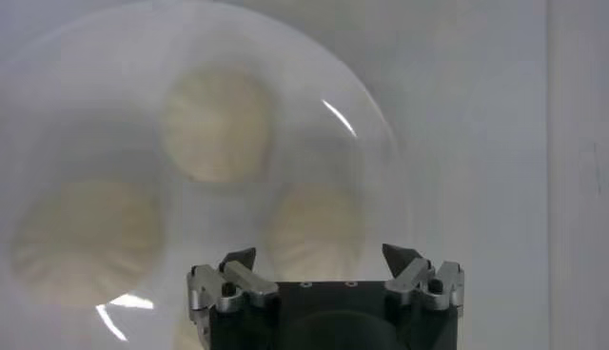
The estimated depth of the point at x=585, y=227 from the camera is 0.353 m.
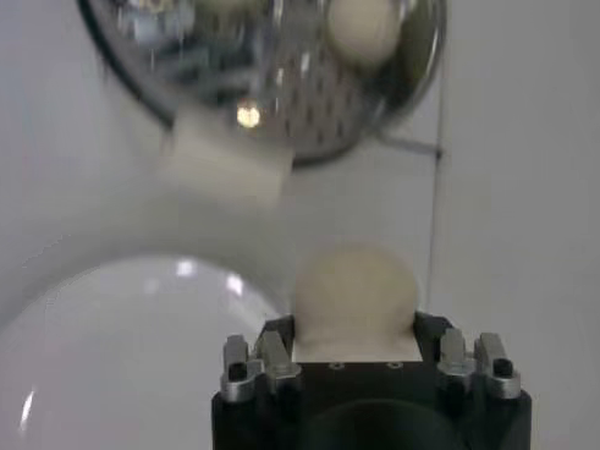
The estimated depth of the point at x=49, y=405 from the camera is 0.397 m.
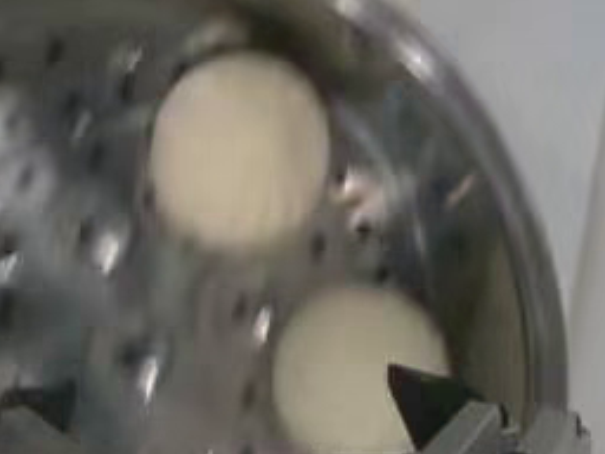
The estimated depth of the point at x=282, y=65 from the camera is 0.326 m.
